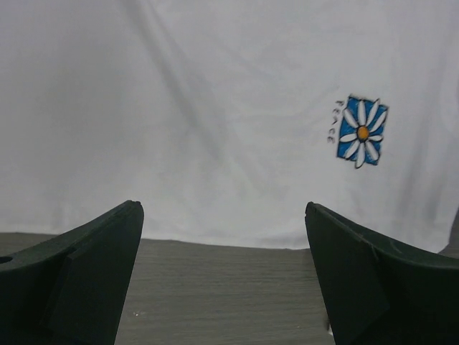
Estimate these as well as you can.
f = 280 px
remaining stroke from fingertips to the creased white t-shirt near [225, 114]:
14.1 cm
